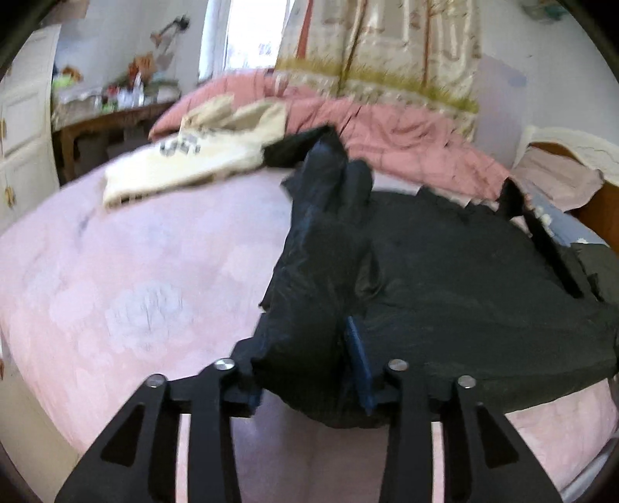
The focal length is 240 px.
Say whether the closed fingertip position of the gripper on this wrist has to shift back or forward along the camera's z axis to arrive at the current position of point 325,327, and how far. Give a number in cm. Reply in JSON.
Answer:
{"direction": "back", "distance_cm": 2.2}

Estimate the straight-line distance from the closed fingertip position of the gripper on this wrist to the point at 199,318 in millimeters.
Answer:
98

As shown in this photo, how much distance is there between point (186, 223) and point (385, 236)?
0.843 ft

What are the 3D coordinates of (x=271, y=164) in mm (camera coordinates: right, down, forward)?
(-82, -210, 503)

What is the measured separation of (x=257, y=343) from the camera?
0.10 meters

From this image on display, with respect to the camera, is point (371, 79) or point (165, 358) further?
point (371, 79)

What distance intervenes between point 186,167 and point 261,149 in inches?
7.72

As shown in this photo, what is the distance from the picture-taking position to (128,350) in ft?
0.43

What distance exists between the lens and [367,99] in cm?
102.2

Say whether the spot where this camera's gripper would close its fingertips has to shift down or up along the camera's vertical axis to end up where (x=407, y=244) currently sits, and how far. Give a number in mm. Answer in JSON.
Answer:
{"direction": "up", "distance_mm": 50}

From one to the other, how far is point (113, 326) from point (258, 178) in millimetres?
383

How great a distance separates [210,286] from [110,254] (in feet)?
0.52

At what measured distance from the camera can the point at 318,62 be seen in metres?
0.90

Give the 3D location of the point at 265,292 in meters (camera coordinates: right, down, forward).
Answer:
(-0.035, 0.029, 0.192)

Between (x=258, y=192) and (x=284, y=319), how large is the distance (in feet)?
1.06

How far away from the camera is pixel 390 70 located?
873 millimetres

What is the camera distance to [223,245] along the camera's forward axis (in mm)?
256

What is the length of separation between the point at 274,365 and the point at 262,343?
12mm

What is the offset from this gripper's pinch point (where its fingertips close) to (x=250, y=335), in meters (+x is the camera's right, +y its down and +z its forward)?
(-0.043, 0.023, 0.037)

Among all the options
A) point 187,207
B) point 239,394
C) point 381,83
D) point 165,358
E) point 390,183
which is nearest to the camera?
point 239,394

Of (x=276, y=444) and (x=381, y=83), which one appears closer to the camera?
(x=276, y=444)

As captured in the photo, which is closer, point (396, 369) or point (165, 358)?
point (396, 369)

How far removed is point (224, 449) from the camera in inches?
1.71

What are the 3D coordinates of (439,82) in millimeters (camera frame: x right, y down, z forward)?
(707, -940, 873)

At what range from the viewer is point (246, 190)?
0.40 m

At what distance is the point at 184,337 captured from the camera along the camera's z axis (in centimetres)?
15.5

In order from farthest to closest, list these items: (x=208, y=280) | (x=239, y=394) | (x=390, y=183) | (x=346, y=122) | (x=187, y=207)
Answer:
(x=346, y=122)
(x=390, y=183)
(x=187, y=207)
(x=208, y=280)
(x=239, y=394)
